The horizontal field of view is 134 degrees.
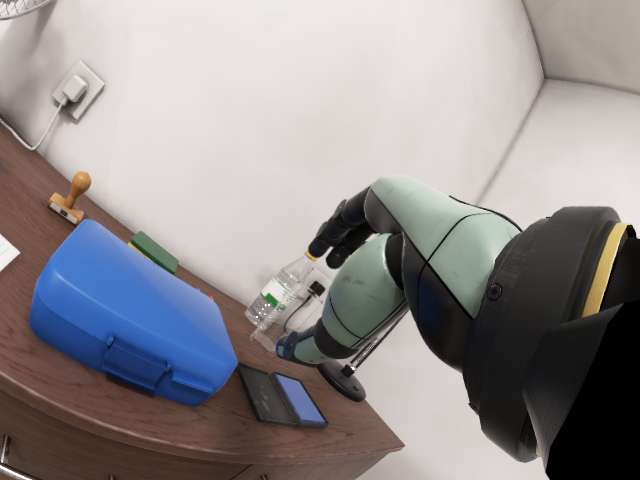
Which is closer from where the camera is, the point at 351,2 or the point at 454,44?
the point at 351,2

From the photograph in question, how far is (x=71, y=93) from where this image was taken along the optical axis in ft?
0.921

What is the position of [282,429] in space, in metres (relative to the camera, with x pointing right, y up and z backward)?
(-0.050, -0.254, -0.302)

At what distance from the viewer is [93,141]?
359mm

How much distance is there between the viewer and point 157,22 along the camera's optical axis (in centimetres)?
32.9

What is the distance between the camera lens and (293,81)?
506 millimetres

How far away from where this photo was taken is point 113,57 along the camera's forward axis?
0.316 meters

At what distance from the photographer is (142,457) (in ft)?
0.550

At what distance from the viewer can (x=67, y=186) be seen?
334 mm

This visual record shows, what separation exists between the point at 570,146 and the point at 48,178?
1673 mm

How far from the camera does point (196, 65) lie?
0.404m

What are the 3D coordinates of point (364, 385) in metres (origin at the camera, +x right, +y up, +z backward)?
(0.158, -0.515, -0.864)

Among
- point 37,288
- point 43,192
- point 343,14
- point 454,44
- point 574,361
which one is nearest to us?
point 574,361

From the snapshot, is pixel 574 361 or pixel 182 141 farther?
pixel 182 141

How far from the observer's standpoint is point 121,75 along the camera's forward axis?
1.116 ft

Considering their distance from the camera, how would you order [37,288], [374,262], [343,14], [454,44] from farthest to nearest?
[454,44] → [343,14] → [37,288] → [374,262]

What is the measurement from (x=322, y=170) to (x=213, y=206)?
0.259 metres

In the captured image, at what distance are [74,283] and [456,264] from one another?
0.229 metres

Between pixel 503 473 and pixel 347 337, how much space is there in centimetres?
83.0

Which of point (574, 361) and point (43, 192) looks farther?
point (43, 192)

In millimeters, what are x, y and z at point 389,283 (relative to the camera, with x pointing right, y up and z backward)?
(23, -14, -86)

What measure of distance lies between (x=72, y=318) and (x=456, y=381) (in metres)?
0.894

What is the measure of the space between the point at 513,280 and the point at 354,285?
0.056 metres
